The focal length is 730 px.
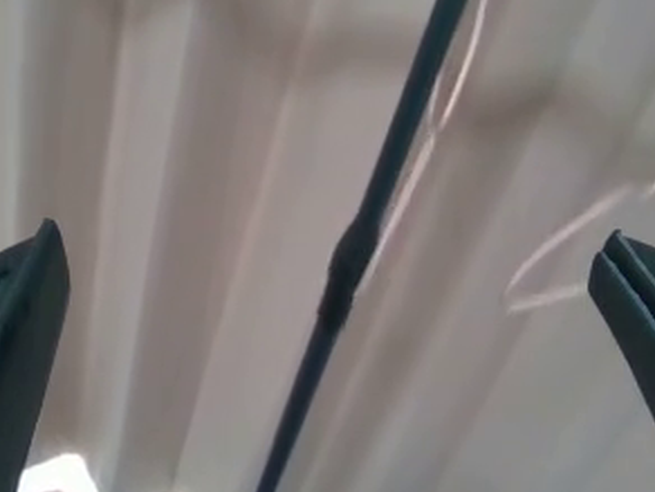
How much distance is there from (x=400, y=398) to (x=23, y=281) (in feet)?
2.938

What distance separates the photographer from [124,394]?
41.99 inches

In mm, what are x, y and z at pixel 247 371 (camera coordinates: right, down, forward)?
(-113, 176, 1014)

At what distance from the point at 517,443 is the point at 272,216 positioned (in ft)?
1.629

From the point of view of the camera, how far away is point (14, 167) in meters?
0.854

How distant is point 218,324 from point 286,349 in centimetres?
9.6

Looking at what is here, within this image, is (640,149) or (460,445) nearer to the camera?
(640,149)

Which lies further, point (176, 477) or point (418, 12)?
point (176, 477)

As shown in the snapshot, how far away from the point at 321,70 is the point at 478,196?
0.228m

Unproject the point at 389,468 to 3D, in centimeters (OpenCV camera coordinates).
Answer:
(9.2, 33.8, 110.5)

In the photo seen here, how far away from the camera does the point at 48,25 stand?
0.760 metres

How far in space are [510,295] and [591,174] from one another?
0.178 metres

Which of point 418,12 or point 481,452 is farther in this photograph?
point 481,452

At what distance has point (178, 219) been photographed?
88.6 cm

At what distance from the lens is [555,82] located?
0.763 metres

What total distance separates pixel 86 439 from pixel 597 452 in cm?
78.0

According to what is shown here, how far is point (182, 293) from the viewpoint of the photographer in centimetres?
94.4

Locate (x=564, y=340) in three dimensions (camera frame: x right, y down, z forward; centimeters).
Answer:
(29.7, 12.0, 93.9)

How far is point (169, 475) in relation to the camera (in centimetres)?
115.4

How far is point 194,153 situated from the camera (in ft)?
2.741

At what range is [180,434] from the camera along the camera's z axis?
1.100 m
